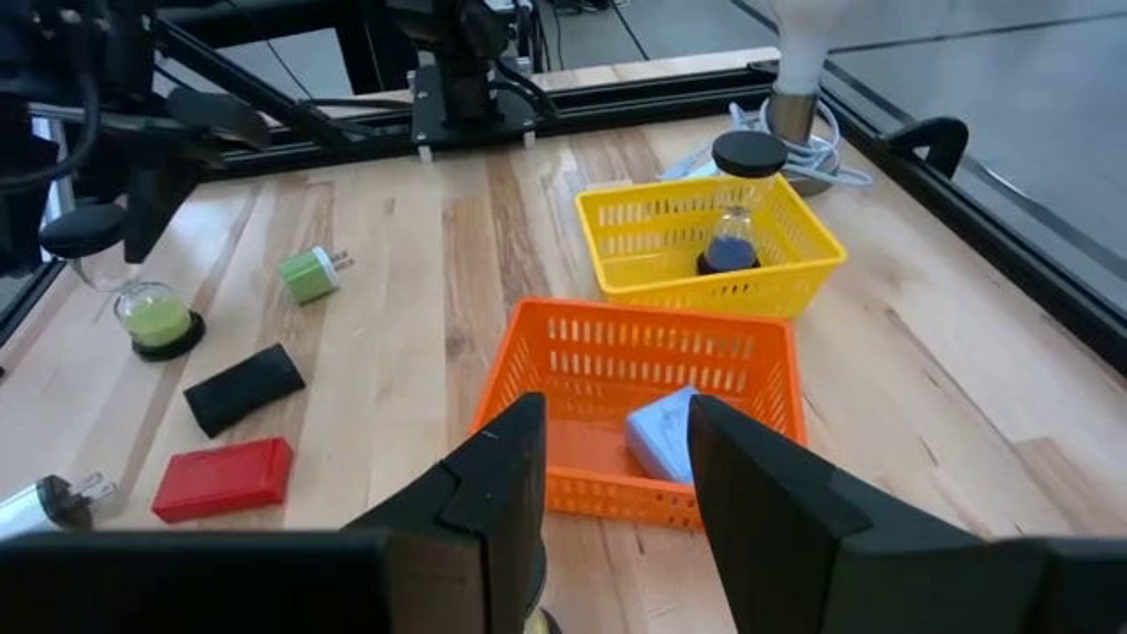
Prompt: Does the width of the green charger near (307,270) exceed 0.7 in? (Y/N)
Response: Y

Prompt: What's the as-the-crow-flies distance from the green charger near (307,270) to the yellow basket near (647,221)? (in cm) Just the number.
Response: 25.4

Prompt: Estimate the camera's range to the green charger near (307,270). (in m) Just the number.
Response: 0.419

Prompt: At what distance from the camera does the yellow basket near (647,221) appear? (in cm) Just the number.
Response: 43.1

